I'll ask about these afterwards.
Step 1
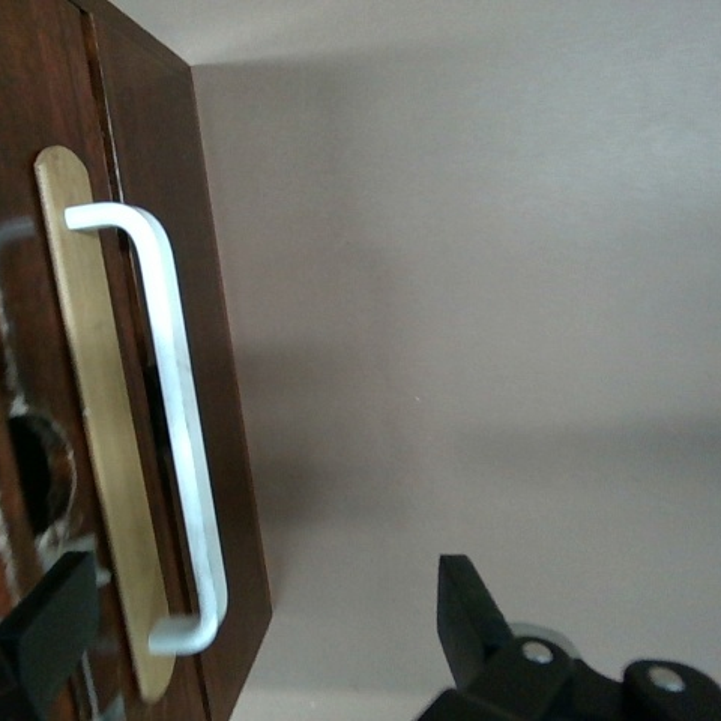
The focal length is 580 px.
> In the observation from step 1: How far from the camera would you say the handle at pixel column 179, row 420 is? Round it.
About 0.21 m.
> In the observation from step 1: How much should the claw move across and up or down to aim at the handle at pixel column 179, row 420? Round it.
0.03 m to the left, 0.04 m up.
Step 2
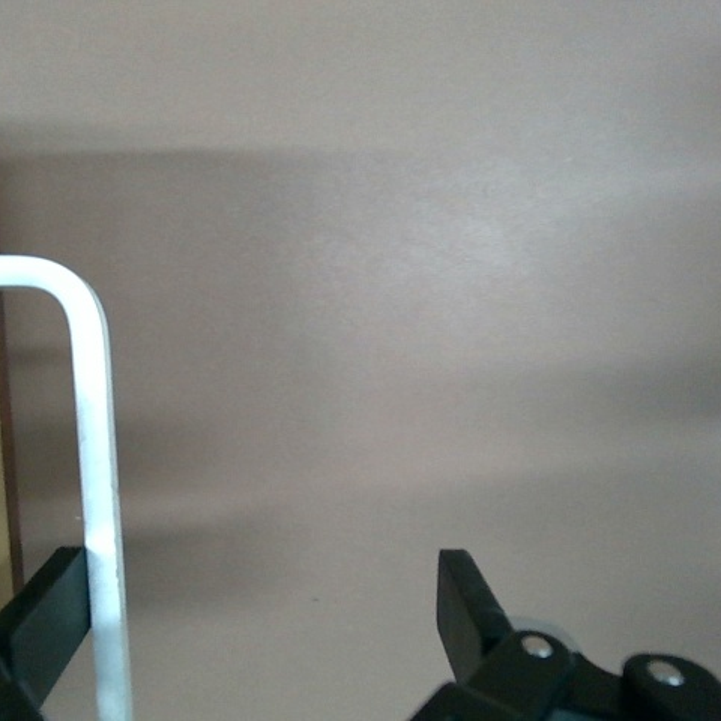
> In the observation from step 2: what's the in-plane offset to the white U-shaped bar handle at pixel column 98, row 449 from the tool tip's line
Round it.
0.04 m to the left, 0.04 m up.
